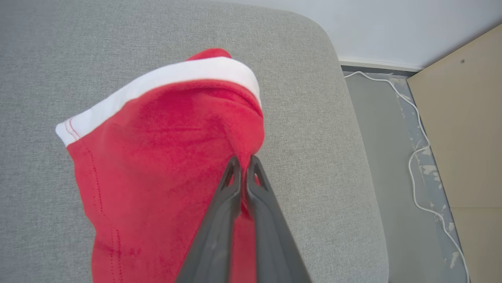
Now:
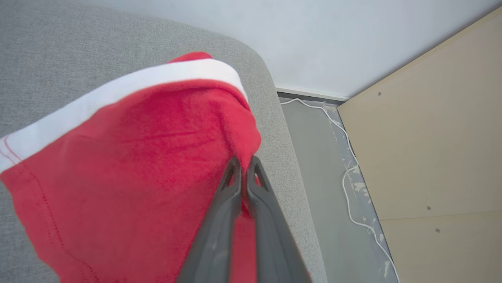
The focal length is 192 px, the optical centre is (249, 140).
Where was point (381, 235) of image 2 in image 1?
[451, 223]
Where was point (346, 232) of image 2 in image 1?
[409, 216]
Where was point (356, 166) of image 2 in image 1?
[426, 147]
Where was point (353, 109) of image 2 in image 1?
[424, 81]
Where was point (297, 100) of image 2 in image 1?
[359, 72]
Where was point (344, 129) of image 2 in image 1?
[414, 105]
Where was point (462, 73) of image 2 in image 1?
out of view
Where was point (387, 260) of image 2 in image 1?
[456, 251]
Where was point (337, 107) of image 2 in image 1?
[407, 80]
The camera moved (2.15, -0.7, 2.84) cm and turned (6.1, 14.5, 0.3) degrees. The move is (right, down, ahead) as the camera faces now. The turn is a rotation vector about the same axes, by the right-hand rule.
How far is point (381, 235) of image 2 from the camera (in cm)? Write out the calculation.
Same point in image 1: (451, 223)
Lens distortion: too large to triangulate
Estimated depth ≈ 78.6 cm
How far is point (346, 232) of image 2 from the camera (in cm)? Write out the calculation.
Same point in image 1: (409, 216)
Lens distortion: too large to triangulate
Estimated depth ≈ 71.7 cm
